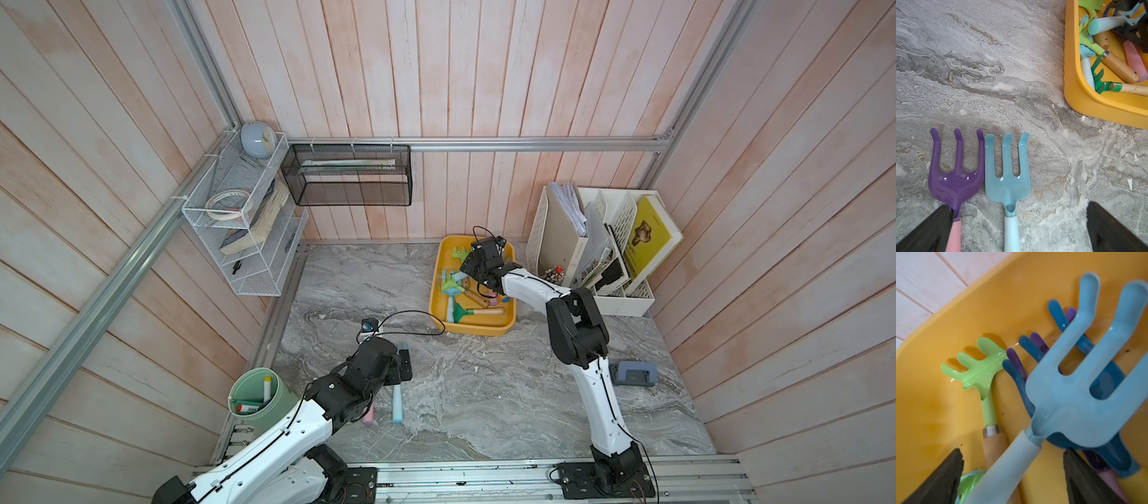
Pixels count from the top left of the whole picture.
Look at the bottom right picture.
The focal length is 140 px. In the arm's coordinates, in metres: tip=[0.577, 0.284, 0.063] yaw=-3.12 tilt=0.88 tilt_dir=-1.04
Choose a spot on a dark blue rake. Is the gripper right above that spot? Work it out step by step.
Dark blue rake: at (1056, 313)
Spot straight below the gripper: (1015, 456)
Error right in the picture ≈ 0.033 m
Error up in the picture ≈ 0.101 m
Picture right, in the arm's axes = (cos(yaw), sin(yaw)) = (cos(-3.12), sin(-3.12)) = (-1.000, -0.022)
Picture up, in the arm's axes = (-sin(yaw), cos(yaw)) = (0.022, -1.000)
Move = error right × picture right + error up × picture up = 0.033 × (-1.000, -0.022) + 0.101 × (0.022, -1.000) = (-0.031, -0.102) m
New position = tip + move = (0.577, 0.284) + (-0.031, -0.102) = (0.546, 0.182) m
Length of the move = √((-0.031)² + (-0.102)²) = 0.107 m
Lined up (within 0.02 m)? 0.107 ≥ 0.02, so no
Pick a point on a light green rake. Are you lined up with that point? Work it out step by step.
Light green rake: at (980, 374)
Spot straight below the gripper: (1015, 456)
Error right in the picture ≈ -0.060 m
Error up in the picture ≈ 0.068 m
Picture right, in the arm's axes = (cos(yaw), sin(yaw)) = (cos(-3.12), sin(-3.12)) = (-1.000, -0.022)
Picture up, in the arm's axes = (-sin(yaw), cos(yaw)) = (0.022, -1.000)
Move = error right × picture right + error up × picture up = -0.060 × (-1.000, -0.022) + 0.068 × (0.022, -1.000) = (0.061, -0.067) m
New position = tip + move = (0.577, 0.284) + (0.061, -0.067) = (0.638, 0.217) m
Length of the move = √(0.061² + (-0.067)²) = 0.091 m
Lined up (within 0.02 m)? 0.091 ≥ 0.02, so no
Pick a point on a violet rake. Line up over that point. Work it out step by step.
Violet rake: at (1017, 361)
Spot straight below the gripper: (1015, 456)
Error right in the picture ≈ -0.007 m
Error up in the picture ≈ 0.071 m
Picture right, in the arm's axes = (cos(yaw), sin(yaw)) = (cos(-3.12), sin(-3.12)) = (-1.000, -0.022)
Picture up, in the arm's axes = (-sin(yaw), cos(yaw)) = (0.022, -1.000)
Move = error right × picture right + error up × picture up = -0.007 × (-1.000, -0.022) + 0.071 × (0.022, -1.000) = (0.009, -0.071) m
New position = tip + move = (0.577, 0.284) + (0.009, -0.071) = (0.586, 0.213) m
Length of the move = √(0.009² + (-0.071)²) = 0.072 m
Lined up to begin with (within 0.02 m)? 0.072 ≥ 0.02, so no
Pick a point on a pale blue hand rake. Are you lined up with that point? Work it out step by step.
Pale blue hand rake: at (1072, 409)
Spot straight below the gripper: (1015, 456)
Error right in the picture ≈ 0.038 m
Error up in the picture ≈ 0.028 m
Picture right, in the arm's axes = (cos(yaw), sin(yaw)) = (cos(-3.12), sin(-3.12)) = (-1.000, -0.022)
Picture up, in the arm's axes = (-sin(yaw), cos(yaw)) = (0.022, -1.000)
Move = error right × picture right + error up × picture up = 0.038 × (-1.000, -0.022) + 0.028 × (0.022, -1.000) = (-0.037, -0.029) m
New position = tip + move = (0.577, 0.284) + (-0.037, -0.029) = (0.540, 0.255) m
Length of the move = √((-0.037)² + (-0.029)²) = 0.047 m
Lined up (within 0.02 m)? 0.047 ≥ 0.02, so no
